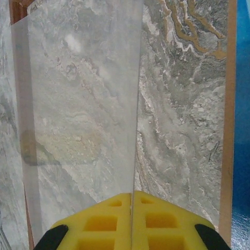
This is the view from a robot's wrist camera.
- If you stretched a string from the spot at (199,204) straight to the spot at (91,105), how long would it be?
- 11.4 cm
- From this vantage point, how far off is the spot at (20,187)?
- 38.4 cm
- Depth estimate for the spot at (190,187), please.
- 11.2 cm
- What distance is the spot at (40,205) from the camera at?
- 30.7 cm
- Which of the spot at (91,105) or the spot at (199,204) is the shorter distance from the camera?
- the spot at (199,204)
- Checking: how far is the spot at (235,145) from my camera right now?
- 9.1 cm
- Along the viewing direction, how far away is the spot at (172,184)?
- 12.2 cm
